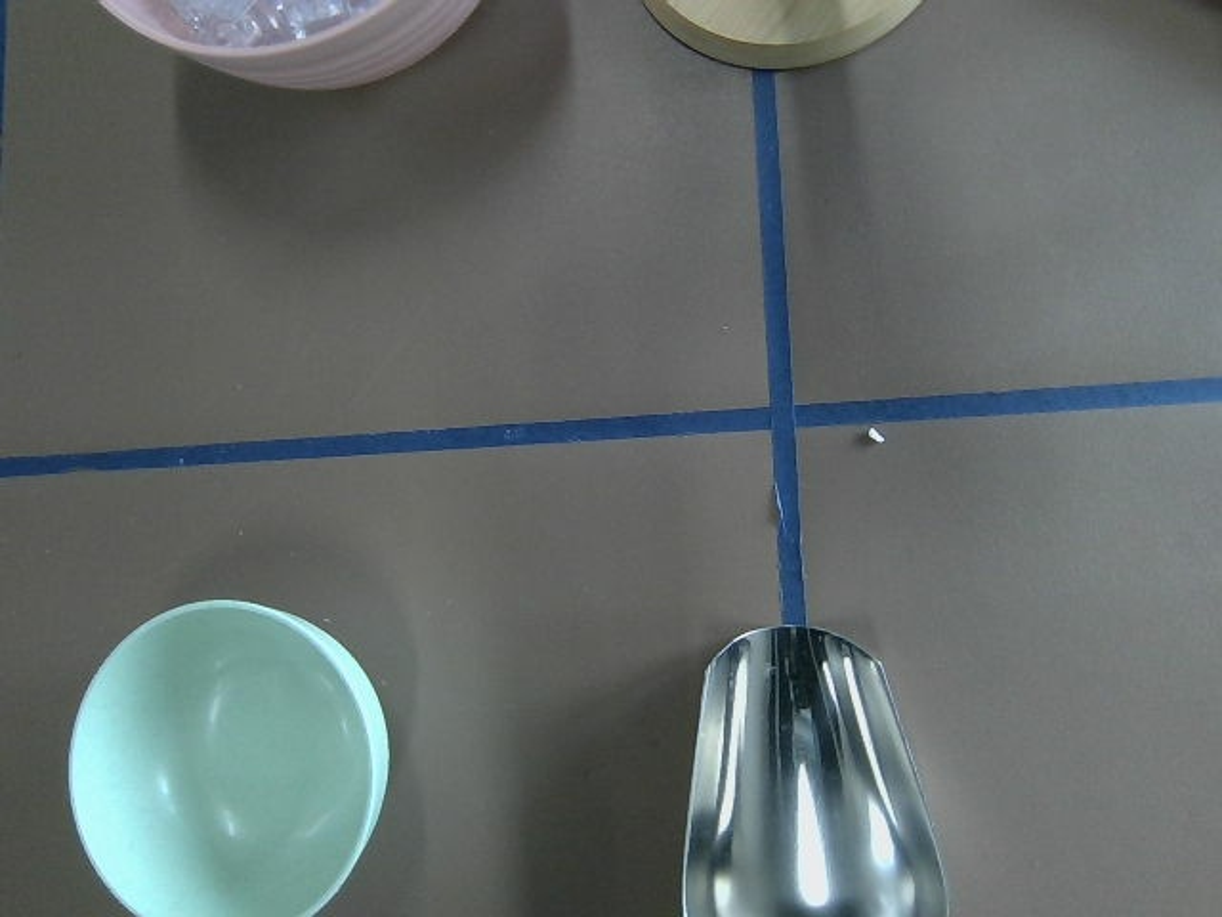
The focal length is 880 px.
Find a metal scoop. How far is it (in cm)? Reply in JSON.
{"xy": [808, 820], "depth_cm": 34.3}
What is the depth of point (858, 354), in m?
0.38
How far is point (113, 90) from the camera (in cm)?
45.4
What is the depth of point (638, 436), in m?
0.39
